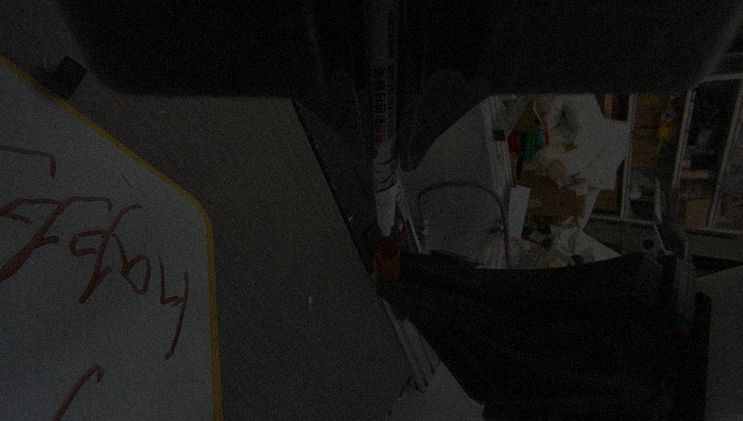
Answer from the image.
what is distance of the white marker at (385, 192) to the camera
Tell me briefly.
6.1 inches or so.
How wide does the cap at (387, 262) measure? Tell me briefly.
0.6 inches
